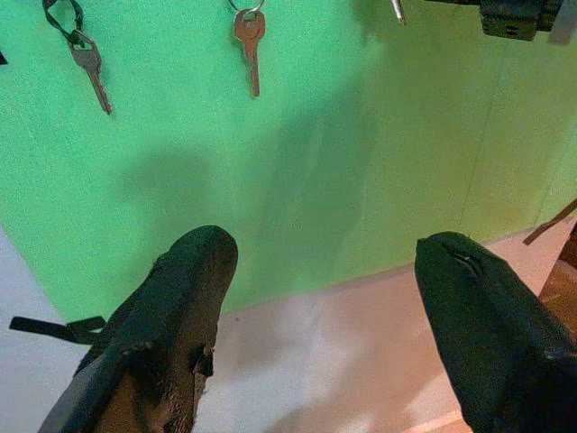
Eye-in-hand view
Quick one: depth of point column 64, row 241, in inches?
10.0 inches
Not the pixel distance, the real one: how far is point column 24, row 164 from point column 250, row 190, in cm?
14.4 centimetres
